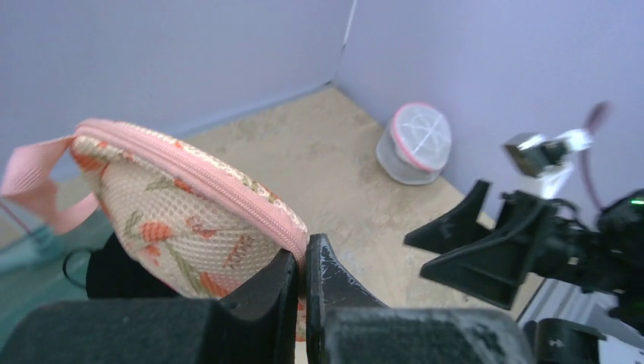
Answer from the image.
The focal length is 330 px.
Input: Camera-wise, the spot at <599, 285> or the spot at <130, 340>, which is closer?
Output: spot at <130, 340>
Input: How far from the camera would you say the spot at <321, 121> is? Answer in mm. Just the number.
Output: 834
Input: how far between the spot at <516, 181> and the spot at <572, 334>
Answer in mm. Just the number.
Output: 343
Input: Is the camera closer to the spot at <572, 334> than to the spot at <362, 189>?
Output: Yes.
